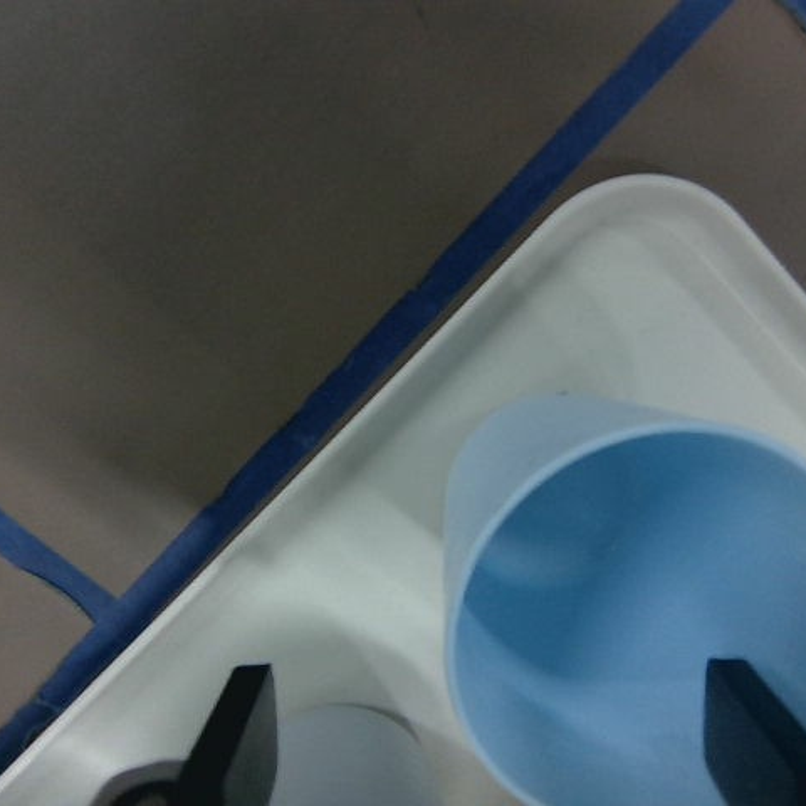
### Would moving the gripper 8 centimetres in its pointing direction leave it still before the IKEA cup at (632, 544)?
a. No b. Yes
a. No

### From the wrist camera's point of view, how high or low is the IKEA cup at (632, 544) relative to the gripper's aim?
1.4 centimetres up

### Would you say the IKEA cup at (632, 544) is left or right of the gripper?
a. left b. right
b. right

